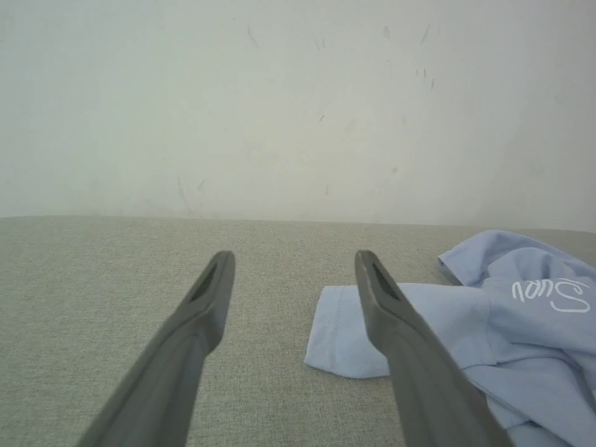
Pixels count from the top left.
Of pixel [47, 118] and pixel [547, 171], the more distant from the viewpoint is pixel [547, 171].
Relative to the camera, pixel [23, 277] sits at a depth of 279 millimeters.
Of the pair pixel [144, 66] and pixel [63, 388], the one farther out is pixel [144, 66].
